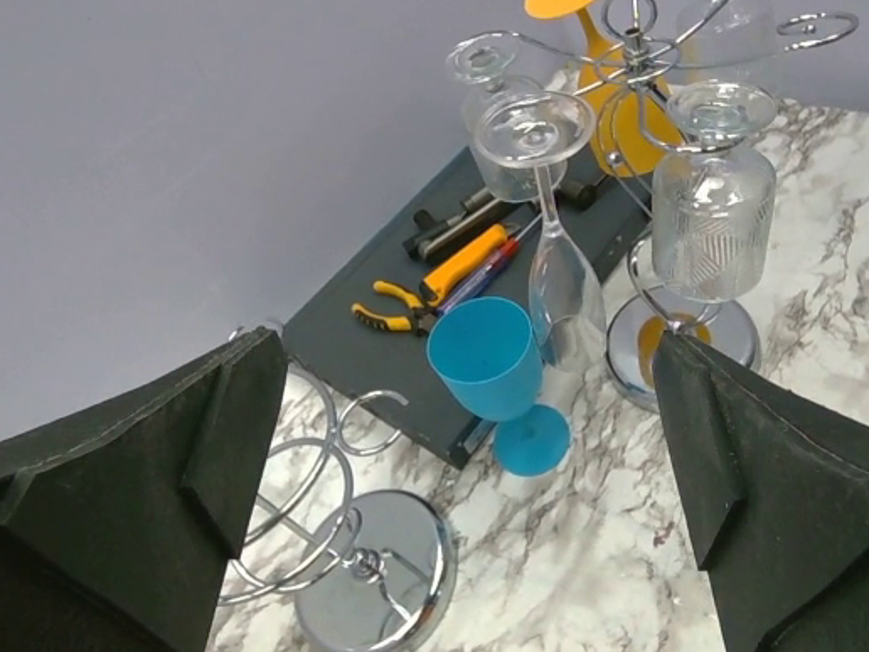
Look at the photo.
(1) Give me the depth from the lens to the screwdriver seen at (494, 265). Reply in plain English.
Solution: Roughly 72.4 cm.
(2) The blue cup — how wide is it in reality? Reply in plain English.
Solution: I'd estimate 8.2 cm.
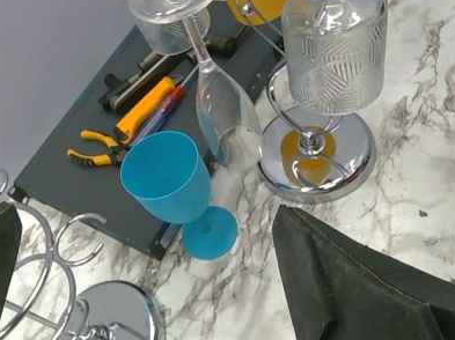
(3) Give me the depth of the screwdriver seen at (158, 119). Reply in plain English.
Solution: Roughly 65.5 cm.
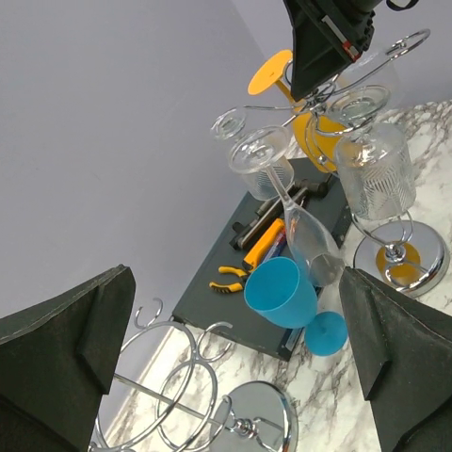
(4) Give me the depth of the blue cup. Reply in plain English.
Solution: Roughly 53.8 cm.
